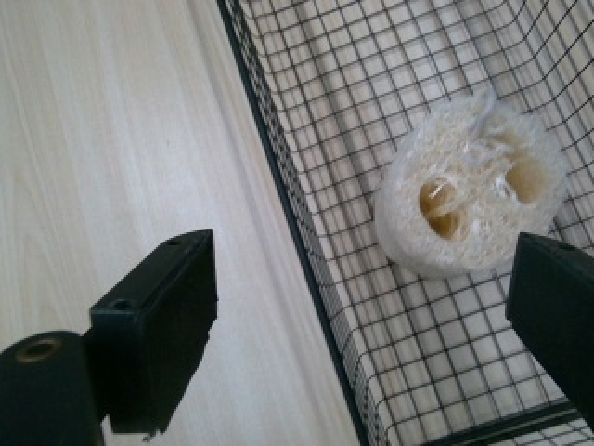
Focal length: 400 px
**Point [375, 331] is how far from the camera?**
21.5cm.

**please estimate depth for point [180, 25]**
26.3cm.

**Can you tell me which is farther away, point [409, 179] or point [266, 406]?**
Point [266, 406].

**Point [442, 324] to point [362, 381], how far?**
5.2cm.

